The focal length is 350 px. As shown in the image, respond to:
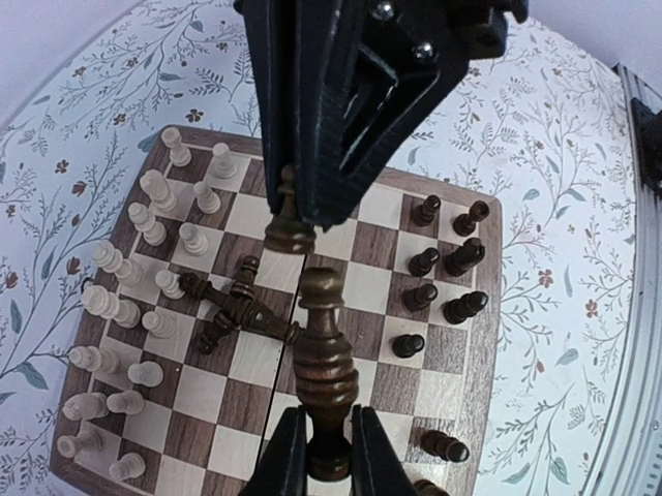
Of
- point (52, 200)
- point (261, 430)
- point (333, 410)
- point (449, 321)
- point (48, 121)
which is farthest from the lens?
point (48, 121)

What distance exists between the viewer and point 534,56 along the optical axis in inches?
15.64

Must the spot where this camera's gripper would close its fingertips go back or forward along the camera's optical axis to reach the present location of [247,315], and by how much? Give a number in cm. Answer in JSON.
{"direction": "forward", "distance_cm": 10.3}

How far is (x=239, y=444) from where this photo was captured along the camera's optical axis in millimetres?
183

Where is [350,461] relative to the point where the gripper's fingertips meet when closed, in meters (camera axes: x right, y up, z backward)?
(0.004, 0.005, 0.028)

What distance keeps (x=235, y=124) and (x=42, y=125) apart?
0.230m

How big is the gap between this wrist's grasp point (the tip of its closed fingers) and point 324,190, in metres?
0.067

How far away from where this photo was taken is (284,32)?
94mm

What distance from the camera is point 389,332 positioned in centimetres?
21.8

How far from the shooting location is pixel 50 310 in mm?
221

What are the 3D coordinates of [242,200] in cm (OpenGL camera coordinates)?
(-6.0, 3.0, -24.1)

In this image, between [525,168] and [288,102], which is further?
[525,168]

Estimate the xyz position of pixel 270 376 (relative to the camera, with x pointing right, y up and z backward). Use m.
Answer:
(-0.035, -0.080, -0.201)

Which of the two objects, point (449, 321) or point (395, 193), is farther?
point (395, 193)

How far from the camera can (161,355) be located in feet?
0.650

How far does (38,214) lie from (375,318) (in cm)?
30.7

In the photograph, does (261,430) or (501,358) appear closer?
(261,430)

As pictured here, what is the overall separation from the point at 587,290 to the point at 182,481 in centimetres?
36.2

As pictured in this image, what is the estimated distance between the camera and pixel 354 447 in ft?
0.238

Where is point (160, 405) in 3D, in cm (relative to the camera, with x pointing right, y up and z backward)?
(-10.4, -10.1, -18.6)

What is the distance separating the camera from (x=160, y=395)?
0.189 m

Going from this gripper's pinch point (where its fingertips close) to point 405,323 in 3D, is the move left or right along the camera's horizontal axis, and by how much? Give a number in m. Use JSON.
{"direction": "right", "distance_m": 0.050}

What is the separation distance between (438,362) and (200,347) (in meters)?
0.149

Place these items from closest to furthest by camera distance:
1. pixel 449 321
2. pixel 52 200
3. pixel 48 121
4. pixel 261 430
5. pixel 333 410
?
pixel 333 410
pixel 261 430
pixel 449 321
pixel 52 200
pixel 48 121

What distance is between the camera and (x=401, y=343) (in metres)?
0.203

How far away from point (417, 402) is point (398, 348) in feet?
0.124

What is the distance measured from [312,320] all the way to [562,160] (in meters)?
0.372
